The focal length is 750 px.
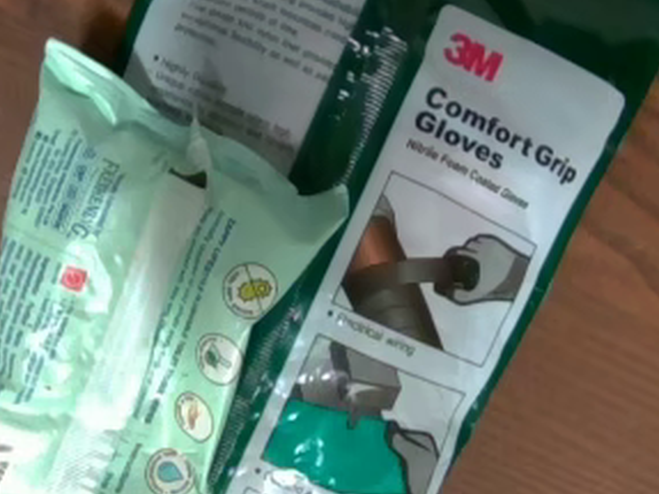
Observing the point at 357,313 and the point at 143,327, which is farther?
the point at 357,313

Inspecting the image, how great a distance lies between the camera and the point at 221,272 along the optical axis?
17.3cm

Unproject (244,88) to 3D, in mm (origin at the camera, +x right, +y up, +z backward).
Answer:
(-22, 41, -197)

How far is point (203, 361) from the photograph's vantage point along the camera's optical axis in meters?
0.177

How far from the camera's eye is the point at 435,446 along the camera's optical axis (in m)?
0.213

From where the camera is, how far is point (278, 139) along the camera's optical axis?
199 millimetres

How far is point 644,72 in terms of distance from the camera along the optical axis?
217 millimetres

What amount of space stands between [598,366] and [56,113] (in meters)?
0.172

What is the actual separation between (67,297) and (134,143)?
0.128 feet

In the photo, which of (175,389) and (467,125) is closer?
(175,389)

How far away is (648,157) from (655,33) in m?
0.036

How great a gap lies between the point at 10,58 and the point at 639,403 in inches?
8.34

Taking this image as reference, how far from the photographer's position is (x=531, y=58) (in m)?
0.208

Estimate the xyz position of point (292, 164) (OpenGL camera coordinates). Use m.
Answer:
(-0.010, 0.022, -0.199)

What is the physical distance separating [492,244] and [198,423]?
3.68 inches

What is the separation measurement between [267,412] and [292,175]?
6.4 cm

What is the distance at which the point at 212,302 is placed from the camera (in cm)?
17.4

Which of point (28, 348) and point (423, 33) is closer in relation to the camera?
point (28, 348)

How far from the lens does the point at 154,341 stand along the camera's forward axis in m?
0.176

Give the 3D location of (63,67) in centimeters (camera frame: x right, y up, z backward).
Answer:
(-6.2, 4.2, -17.4)

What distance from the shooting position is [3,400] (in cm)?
17.5
